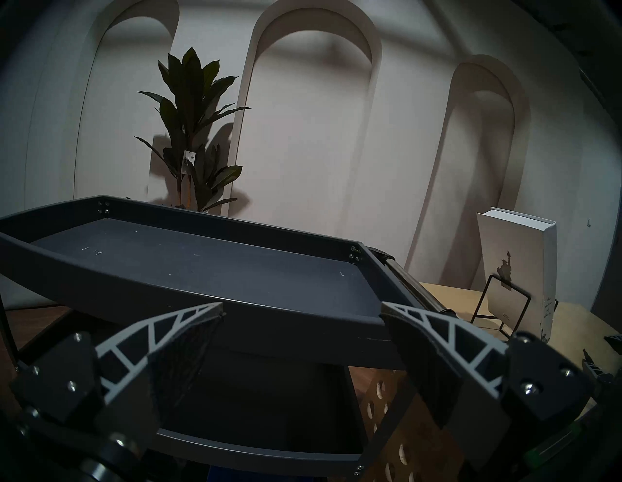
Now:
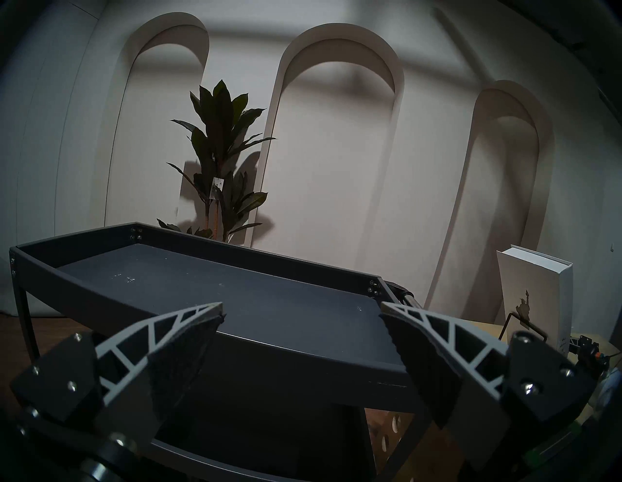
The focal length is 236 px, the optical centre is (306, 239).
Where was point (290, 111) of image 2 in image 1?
[264, 80]
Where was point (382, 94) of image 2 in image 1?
[359, 64]
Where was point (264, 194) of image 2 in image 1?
[239, 168]
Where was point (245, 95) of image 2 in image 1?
[216, 62]
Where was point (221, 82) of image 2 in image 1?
[191, 49]
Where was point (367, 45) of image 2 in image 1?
[343, 14]
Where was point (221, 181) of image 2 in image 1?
[192, 154]
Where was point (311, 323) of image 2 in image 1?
[295, 288]
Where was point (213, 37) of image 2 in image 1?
[183, 7]
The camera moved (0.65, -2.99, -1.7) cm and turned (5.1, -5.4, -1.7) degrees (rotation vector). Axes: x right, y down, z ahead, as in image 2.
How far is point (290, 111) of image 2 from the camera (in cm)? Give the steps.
Match in image 1: (264, 80)
Lens distortion: too large to triangulate
Estimated depth ~ 159.9 cm
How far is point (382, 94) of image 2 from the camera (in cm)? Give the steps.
Match in image 1: (359, 64)
Lens distortion: too large to triangulate
Estimated depth ~ 154.6 cm
